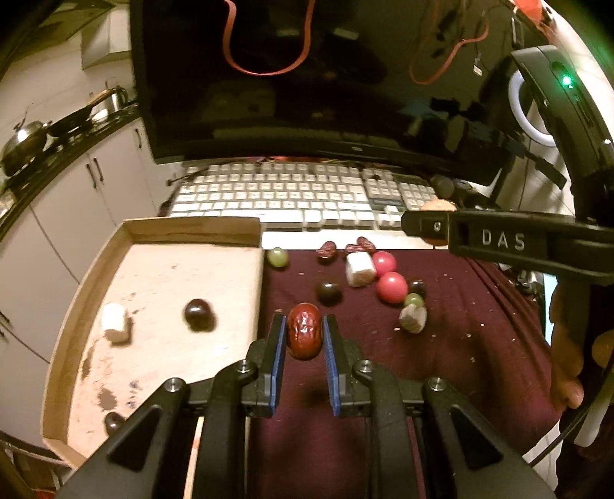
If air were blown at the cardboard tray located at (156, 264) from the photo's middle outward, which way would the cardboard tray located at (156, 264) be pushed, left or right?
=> left
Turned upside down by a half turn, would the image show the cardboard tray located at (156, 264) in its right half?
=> yes
